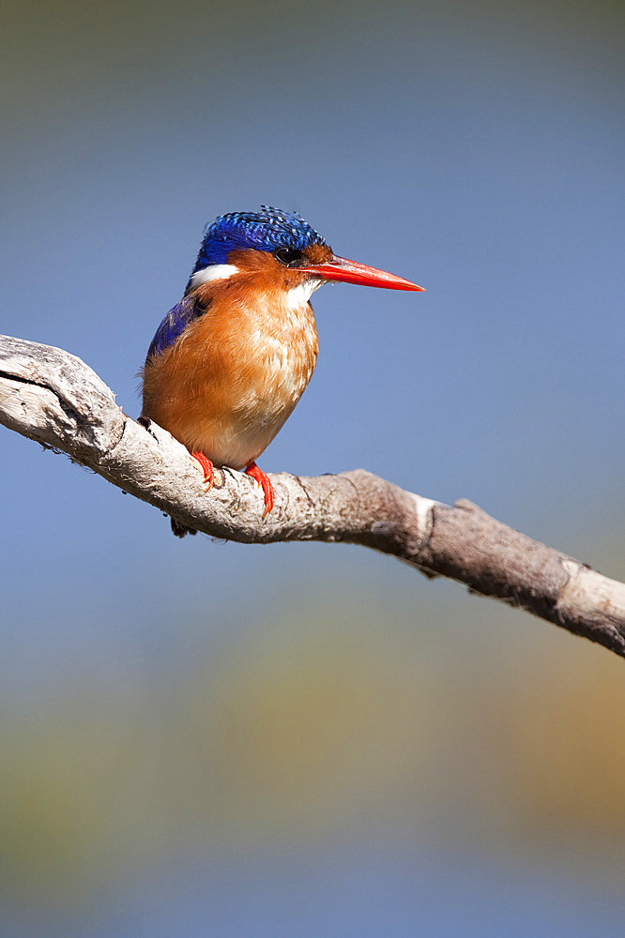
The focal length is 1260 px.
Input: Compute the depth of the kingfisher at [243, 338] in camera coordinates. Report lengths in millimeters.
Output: The camera is 303 millimeters from the kingfisher at [243, 338].
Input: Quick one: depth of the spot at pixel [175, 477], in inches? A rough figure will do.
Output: I'd estimate 10 inches.
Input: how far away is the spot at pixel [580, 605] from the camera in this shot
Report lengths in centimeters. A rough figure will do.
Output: Looks like 28 centimeters.
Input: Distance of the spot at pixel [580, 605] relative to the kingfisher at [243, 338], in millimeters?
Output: It's about 101 millimeters.
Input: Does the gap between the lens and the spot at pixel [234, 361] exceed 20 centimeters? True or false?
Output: true
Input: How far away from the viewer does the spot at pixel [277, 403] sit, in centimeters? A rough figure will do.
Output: Maybe 31 centimeters.
